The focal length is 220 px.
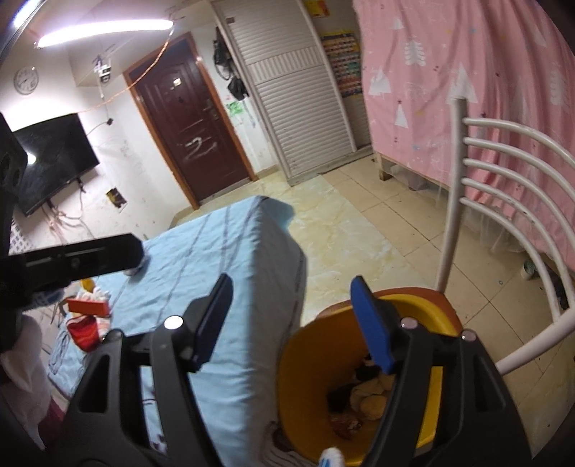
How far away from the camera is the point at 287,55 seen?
58.77 inches

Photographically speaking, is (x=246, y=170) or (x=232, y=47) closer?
(x=232, y=47)

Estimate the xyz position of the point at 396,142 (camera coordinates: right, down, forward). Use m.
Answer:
(0.681, -0.542, 1.238)

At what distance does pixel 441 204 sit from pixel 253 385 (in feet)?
4.279

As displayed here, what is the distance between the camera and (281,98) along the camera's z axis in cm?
168.7

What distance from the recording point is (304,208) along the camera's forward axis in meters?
1.762

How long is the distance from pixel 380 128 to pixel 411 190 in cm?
50.2

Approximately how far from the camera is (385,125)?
1.268 metres

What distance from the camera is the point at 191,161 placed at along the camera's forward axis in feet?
7.790

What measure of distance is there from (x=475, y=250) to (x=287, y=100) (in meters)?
1.793

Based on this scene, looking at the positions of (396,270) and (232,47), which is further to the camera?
(232,47)

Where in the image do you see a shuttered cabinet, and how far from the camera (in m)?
(287, 100), 1.710 m

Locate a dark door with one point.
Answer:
(190, 132)

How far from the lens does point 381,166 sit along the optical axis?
5.240 feet

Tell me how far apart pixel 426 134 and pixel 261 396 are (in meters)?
1.304

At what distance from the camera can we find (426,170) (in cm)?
108.3

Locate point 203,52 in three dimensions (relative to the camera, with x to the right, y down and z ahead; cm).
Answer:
(-95.7, -188.9, 171.2)

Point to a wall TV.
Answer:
(50,158)

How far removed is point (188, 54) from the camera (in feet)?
5.591
